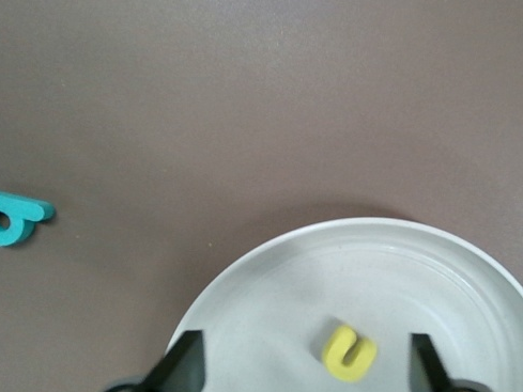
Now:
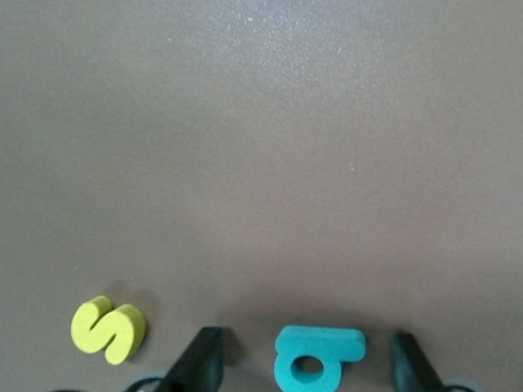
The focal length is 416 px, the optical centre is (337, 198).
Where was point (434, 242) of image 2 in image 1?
[113, 150]
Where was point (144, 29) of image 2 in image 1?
out of view
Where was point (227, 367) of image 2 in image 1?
out of view
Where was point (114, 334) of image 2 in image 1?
out of view
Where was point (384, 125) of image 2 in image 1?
[90, 58]
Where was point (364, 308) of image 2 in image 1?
[55, 187]
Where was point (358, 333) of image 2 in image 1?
[42, 203]
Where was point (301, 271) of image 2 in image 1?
[11, 152]
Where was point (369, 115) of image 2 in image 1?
[80, 49]
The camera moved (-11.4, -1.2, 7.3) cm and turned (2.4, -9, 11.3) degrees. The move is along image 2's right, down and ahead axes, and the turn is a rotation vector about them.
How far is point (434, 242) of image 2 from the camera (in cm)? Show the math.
Match in image 1: (113, 150)
Lens distortion: small
Corrected for the turn = (113, 150) rotated by (-2.4, 9, -11.3) degrees = (188, 206)
Parallax in x = 188 - 434 = -246 px
Pixels from centre = 188 - 337 = -149 px
Depth = (focal length * move right - pixels from centre * move ahead) / parallax = (416 * (-11.4) - (-149) * 7.3) / (-246) = (-4742.4 - (-1087.7)) / (-246) = -3654.7 / (-246) = 14.9 cm
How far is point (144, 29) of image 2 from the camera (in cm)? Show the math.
Match in image 1: out of view, so can't triangulate
Depth ~ 15.1 cm
